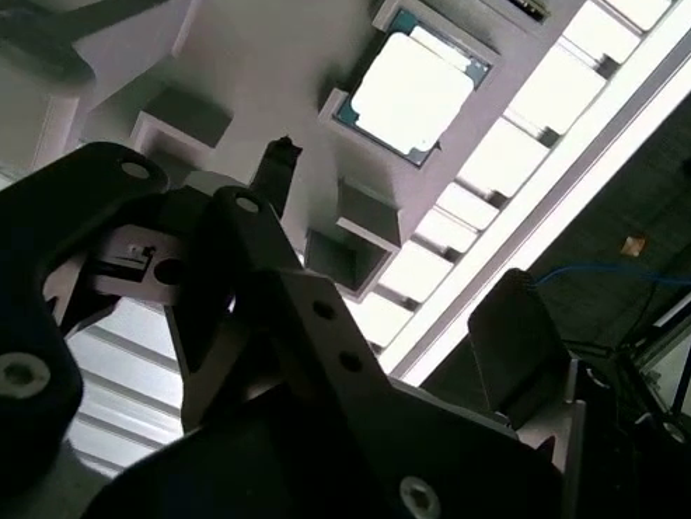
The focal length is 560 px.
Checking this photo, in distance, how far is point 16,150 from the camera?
12.6 cm

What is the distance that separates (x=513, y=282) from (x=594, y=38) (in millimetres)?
156

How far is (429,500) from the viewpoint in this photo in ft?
0.220

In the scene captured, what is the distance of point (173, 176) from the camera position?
0.265 meters

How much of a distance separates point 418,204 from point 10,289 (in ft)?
0.755

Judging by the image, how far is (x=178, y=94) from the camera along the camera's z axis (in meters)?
0.255

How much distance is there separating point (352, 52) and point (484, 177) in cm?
9.1

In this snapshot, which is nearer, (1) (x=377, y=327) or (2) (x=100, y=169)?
(2) (x=100, y=169)

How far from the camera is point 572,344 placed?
132.9 cm

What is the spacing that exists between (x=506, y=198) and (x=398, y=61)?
9.8 centimetres

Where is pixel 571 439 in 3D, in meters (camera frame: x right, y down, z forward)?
(0.038, 0.030, 0.093)

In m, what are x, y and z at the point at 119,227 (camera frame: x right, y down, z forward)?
(-0.041, -0.006, 0.100)

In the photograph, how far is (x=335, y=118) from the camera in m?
0.250

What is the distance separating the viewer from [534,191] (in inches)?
11.27

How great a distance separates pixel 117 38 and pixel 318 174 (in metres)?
0.128

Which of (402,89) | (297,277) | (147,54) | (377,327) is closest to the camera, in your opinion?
(297,277)

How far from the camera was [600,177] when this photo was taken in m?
0.280

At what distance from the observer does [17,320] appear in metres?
0.067

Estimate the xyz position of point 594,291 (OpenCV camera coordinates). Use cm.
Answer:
(57.2, 7.2, 126.7)

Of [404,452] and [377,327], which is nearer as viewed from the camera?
[404,452]

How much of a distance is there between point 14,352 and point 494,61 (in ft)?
0.725

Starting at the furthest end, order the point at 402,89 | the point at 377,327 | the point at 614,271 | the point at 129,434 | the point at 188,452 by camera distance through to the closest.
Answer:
1. the point at 614,271
2. the point at 129,434
3. the point at 377,327
4. the point at 402,89
5. the point at 188,452
